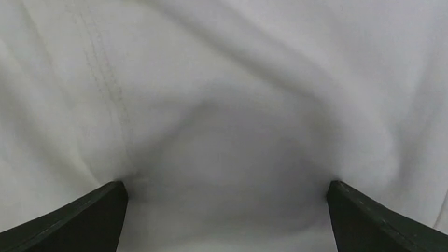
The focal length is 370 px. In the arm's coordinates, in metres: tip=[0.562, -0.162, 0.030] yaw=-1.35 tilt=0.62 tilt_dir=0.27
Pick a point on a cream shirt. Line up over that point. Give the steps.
Cream shirt: pixel (248, 57)
Going straight down, the gripper lands at: (225, 191)
Error right in the image ≈ 0.010 m
Error up in the image ≈ 0.053 m
Image right, in the arm's axes = (cos(yaw), sin(yaw)) = (cos(-1.35), sin(-1.35)) = (0.219, -0.976)
Image up, in the arm's axes = (-sin(yaw), cos(yaw)) = (0.976, 0.219)
Move = error right × image right + error up × image up = 0.010 × (0.219, -0.976) + 0.053 × (0.976, 0.219) = (0.054, 0.002) m
Target = tip + move = (0.562, -0.162) + (0.054, 0.002) = (0.616, -0.160) m
Length of the move = √(0.054² + 0.002²) = 0.054 m
Lined up to begin with (within 0.02 m)? 0.054 ≥ 0.02, so no
